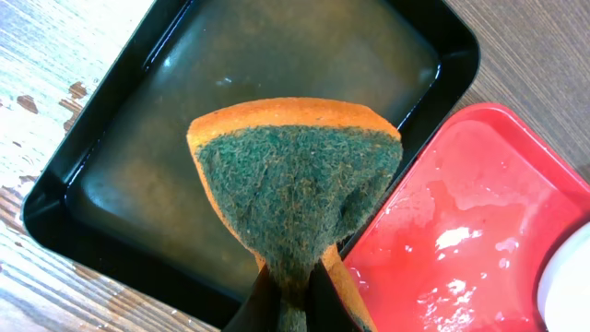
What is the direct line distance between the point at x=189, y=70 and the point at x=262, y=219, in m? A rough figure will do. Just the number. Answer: 0.17
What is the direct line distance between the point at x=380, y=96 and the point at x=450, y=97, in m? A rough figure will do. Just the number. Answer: 0.05
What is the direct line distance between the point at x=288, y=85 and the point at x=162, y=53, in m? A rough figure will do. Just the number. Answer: 0.09
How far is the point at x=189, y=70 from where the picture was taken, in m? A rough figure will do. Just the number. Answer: 0.21
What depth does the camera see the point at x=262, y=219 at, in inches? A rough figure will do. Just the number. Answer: 3
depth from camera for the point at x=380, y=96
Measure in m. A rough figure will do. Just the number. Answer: 0.24
